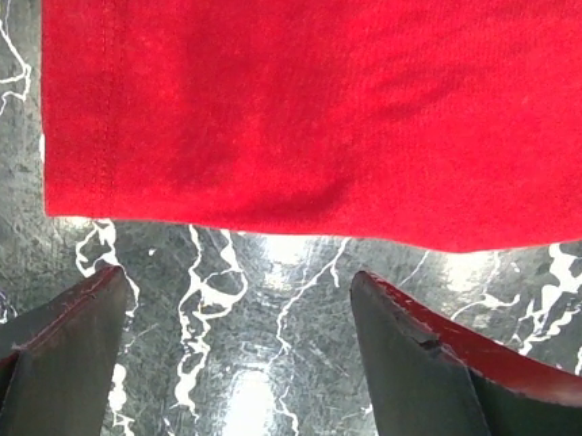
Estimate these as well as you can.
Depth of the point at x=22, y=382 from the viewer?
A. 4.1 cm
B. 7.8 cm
B
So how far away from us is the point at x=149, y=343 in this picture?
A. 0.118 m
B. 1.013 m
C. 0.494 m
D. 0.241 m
D
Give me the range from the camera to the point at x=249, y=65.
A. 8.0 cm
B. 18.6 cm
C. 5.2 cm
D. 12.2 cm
B
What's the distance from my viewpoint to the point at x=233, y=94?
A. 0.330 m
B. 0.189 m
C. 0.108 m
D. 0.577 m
B
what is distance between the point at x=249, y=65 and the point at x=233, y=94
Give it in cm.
1.2 cm.
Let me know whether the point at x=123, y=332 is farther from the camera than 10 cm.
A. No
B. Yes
B
